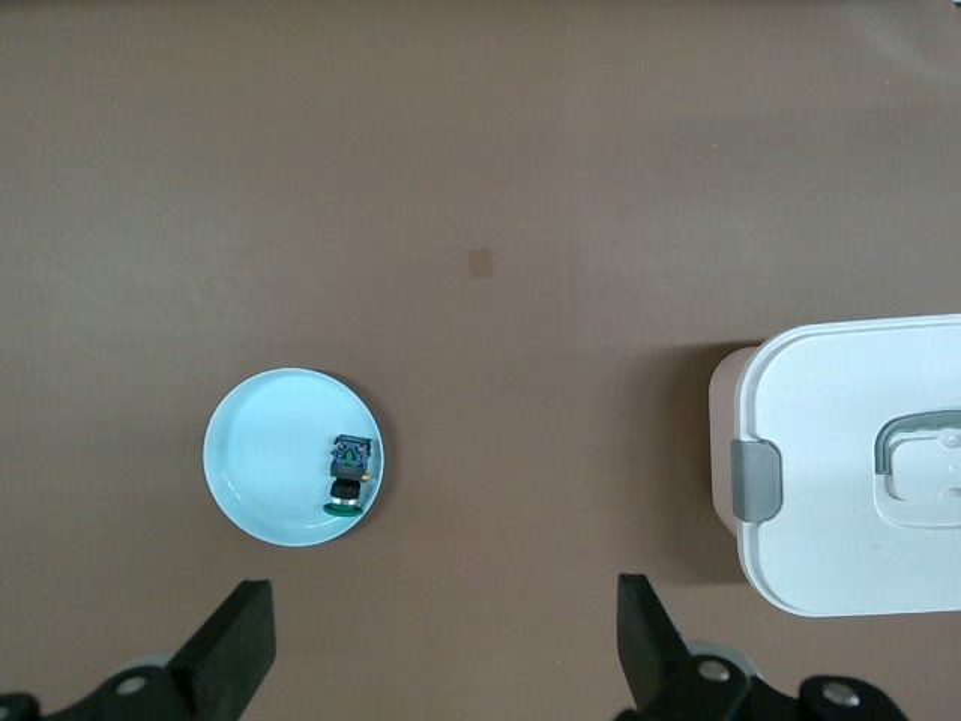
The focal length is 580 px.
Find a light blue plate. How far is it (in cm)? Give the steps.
Location: (275, 427)
Endpoints: (212, 416), (374, 498)
Size in pixels = sqrt((374 - 212)^2 + (498 - 416)^2) = 182 px
Physical size ≈ 18.6 cm
Distance = focal length * physical size / size in pixels = 580 * 18.6 / 182 = 59.3 cm
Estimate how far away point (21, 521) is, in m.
0.62
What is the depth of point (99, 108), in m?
0.58
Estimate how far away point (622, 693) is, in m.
0.63
